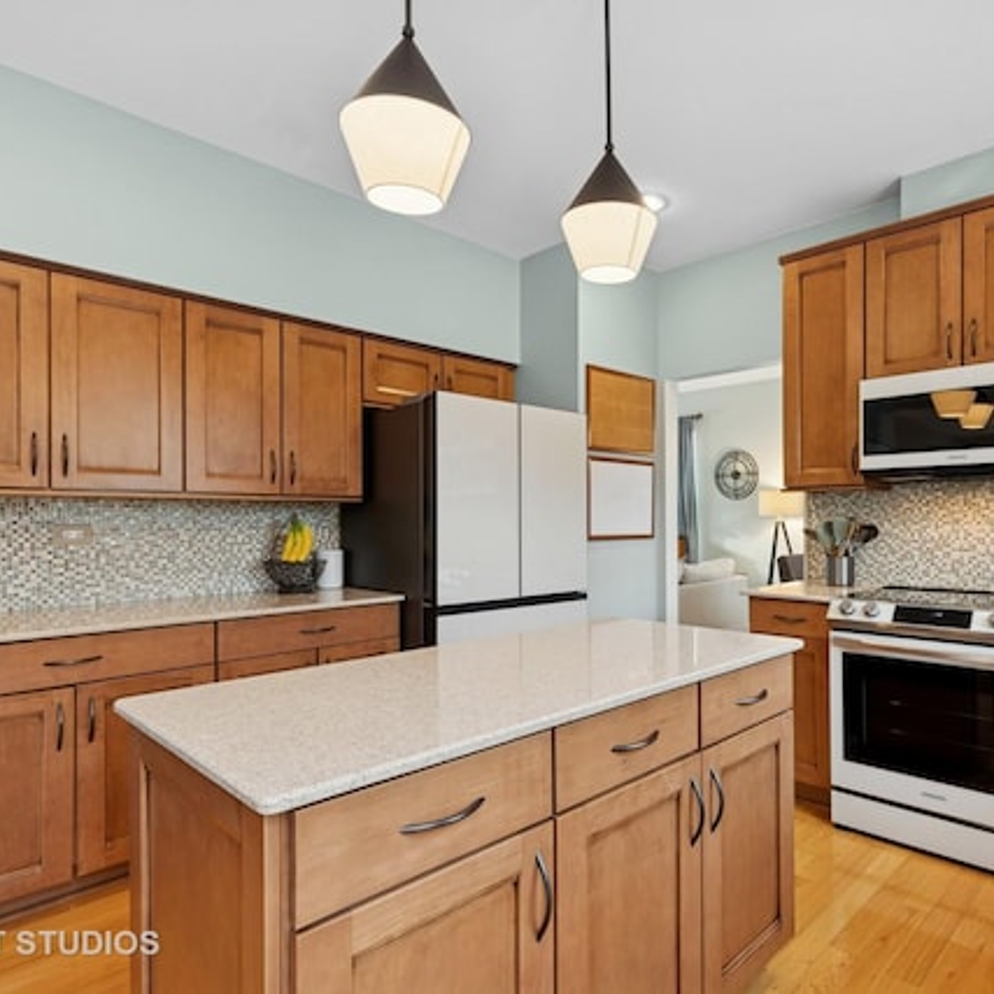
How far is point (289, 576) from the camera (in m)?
3.232
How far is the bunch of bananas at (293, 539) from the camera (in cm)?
325.2
